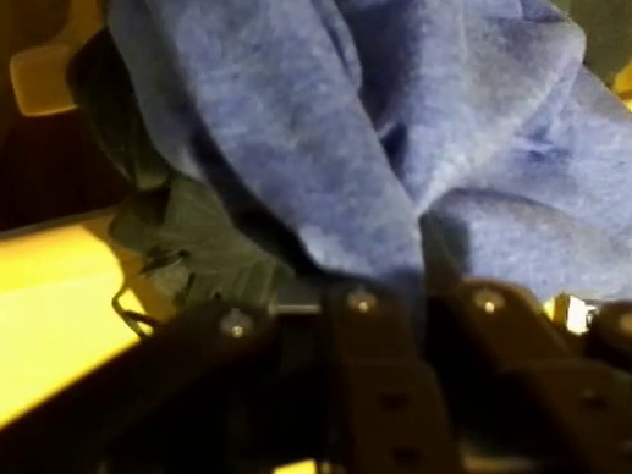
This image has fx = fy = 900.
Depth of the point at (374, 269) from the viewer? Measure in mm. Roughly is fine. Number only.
145
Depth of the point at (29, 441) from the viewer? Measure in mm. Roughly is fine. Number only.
96
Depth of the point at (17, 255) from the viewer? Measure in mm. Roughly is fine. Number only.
552
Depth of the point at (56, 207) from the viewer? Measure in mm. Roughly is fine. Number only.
1302
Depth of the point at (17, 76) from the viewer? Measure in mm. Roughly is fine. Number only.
423
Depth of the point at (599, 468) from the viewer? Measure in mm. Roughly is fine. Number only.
93
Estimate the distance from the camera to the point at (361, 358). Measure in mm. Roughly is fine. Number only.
111
